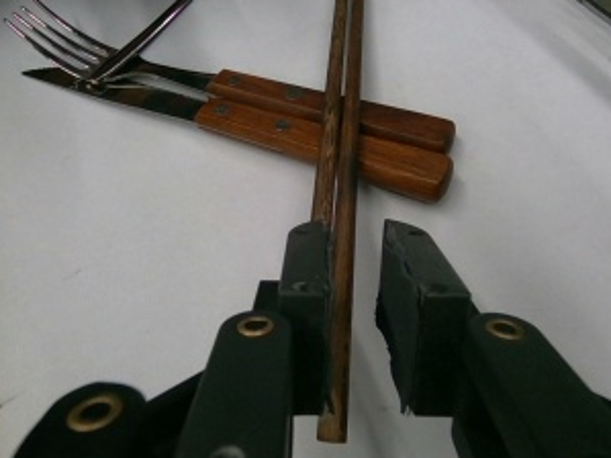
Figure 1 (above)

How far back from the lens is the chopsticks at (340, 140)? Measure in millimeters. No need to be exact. 149
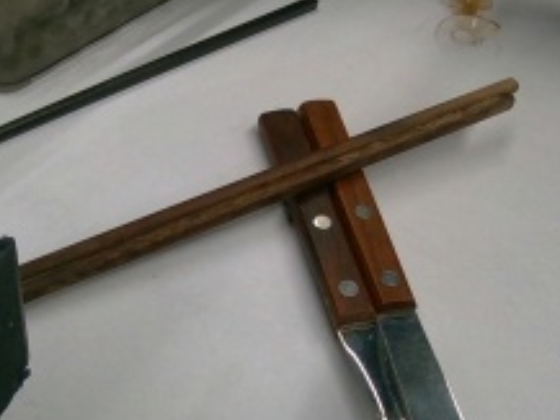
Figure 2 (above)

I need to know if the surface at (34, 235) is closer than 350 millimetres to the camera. Yes
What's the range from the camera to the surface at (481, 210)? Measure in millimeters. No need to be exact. 224
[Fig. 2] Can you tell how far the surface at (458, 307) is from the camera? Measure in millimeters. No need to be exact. 187
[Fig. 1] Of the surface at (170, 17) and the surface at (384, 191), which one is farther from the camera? surface at (170, 17)
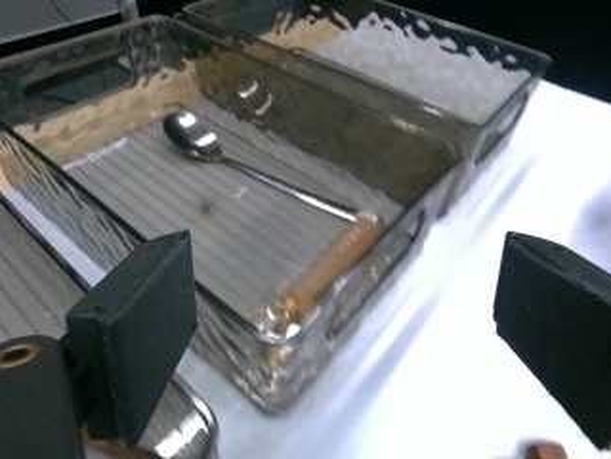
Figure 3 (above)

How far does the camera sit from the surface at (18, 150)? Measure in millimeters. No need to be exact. 218
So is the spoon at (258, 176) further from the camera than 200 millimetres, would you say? Yes
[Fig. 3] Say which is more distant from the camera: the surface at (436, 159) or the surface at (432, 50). surface at (432, 50)
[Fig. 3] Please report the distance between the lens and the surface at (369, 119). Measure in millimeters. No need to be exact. 251
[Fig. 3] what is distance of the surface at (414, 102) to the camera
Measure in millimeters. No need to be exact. 253
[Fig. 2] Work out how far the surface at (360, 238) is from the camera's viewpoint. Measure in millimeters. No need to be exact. 183
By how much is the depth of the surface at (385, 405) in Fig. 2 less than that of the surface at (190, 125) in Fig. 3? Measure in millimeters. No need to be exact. 173
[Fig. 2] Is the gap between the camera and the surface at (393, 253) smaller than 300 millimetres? Yes
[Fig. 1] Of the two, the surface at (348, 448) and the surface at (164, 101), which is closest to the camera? surface at (348, 448)
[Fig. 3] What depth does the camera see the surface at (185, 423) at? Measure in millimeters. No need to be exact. 130
